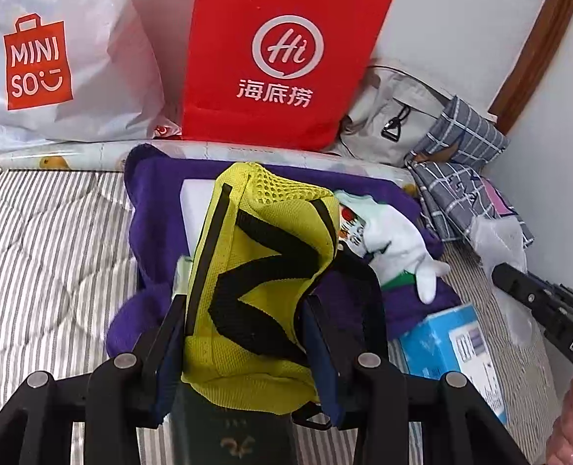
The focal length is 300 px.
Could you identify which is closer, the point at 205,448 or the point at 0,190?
the point at 205,448

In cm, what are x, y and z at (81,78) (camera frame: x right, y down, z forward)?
(-19.5, -15.3, 21.7)

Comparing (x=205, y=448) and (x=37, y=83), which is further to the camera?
(x=37, y=83)

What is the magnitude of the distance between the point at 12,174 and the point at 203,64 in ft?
0.921

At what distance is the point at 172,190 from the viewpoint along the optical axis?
29.4 cm

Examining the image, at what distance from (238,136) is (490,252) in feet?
1.103

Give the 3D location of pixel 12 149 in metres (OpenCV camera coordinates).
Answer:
(-0.329, -0.102, 0.246)

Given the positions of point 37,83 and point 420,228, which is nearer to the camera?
point 37,83

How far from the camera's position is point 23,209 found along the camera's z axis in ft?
0.797

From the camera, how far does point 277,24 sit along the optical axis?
0.280 m

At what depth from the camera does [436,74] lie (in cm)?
50.5

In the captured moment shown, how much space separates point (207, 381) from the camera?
0.307ft

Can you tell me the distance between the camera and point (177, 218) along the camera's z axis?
282 millimetres

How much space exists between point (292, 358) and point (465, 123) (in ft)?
1.549

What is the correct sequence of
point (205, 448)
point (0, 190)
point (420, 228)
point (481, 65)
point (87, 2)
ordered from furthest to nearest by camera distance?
point (481, 65), point (420, 228), point (0, 190), point (87, 2), point (205, 448)

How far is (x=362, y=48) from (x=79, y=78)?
0.329m

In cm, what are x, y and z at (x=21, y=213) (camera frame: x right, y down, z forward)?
(-29.0, -2.0, 24.0)

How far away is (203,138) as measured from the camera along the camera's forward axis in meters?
0.391

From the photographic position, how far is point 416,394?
71mm

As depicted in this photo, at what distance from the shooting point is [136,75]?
0.887 ft

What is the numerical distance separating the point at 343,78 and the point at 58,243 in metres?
0.391

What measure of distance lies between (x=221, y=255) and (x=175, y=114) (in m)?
0.355

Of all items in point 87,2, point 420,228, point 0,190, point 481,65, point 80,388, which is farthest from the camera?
point 481,65
